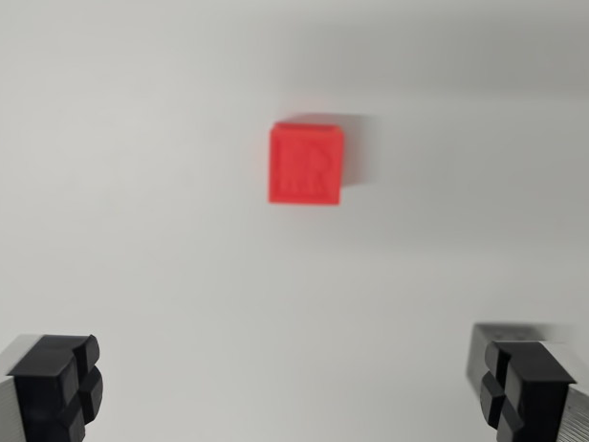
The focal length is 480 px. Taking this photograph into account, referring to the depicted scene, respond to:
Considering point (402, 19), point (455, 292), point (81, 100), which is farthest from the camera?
point (455, 292)

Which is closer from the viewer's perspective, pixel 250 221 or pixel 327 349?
pixel 250 221

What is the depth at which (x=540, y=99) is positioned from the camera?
386 mm

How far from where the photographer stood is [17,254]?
1.438ft

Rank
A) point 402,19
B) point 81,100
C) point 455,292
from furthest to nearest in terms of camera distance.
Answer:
point 455,292
point 81,100
point 402,19

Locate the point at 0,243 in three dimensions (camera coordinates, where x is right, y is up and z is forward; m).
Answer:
(-0.260, -0.020, 0.436)

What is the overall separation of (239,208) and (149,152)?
8.8 cm

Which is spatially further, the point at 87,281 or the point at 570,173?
the point at 87,281

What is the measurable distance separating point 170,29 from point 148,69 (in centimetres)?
3.6

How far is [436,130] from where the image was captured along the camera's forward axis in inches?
15.58

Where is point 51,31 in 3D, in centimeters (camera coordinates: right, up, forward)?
(-19.0, 14.8, 38.4)

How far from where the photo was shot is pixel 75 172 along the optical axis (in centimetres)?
41.6

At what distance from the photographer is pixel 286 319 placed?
1.469 feet

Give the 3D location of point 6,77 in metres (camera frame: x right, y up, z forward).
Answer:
(-0.231, 0.116, 0.395)

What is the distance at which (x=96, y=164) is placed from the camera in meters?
0.413

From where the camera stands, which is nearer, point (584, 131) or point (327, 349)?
point (584, 131)

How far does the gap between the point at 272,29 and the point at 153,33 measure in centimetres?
9.3

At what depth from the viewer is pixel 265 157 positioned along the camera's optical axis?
0.406m

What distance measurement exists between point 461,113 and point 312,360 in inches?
10.14

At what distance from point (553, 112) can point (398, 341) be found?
23.6cm

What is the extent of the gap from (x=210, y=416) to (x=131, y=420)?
79mm

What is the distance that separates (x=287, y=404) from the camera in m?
0.473

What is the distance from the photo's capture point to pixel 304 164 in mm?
356
